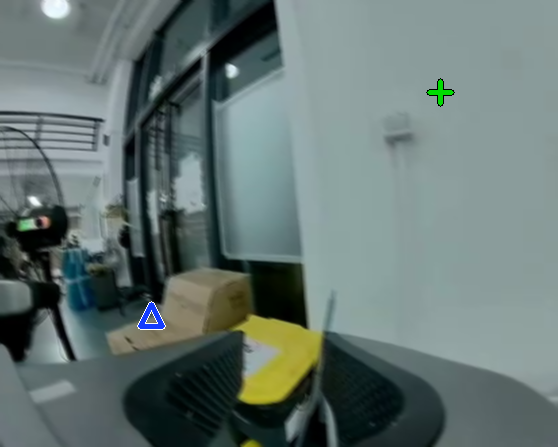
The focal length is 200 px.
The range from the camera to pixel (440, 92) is 464mm.
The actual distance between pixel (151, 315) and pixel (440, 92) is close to 3146mm.
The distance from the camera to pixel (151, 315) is 2206mm.
